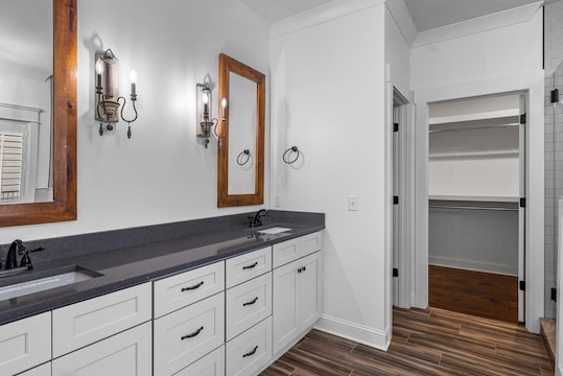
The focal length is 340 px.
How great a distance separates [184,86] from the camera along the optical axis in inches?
94.6

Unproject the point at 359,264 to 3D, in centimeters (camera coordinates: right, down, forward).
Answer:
(64, 63, 288)

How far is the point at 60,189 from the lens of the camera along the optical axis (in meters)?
1.69

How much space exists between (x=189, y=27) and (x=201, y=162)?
3.23 ft

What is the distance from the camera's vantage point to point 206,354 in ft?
5.88

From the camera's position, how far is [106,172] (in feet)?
6.26

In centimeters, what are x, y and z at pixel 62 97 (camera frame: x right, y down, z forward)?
(-112, -46, 168)

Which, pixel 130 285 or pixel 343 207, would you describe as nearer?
pixel 130 285

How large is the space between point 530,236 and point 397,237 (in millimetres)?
1088

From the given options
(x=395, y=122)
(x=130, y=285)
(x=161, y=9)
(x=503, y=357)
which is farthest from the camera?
(x=395, y=122)

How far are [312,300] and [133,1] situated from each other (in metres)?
2.52

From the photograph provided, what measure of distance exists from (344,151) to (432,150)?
10.0 feet

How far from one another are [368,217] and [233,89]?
60.7 inches

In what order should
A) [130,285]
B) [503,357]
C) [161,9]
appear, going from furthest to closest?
[503,357] > [161,9] > [130,285]

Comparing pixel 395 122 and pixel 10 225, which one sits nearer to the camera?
pixel 10 225

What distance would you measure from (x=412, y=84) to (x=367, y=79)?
3.62ft

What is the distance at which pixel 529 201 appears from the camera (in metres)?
3.15

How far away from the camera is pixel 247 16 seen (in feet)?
9.78

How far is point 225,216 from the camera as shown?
9.16ft

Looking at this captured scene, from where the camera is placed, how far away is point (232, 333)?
1984 millimetres

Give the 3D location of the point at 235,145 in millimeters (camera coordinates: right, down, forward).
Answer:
(-395, -362, 2904)

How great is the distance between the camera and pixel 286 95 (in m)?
3.26

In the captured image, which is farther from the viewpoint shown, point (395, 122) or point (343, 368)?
point (395, 122)
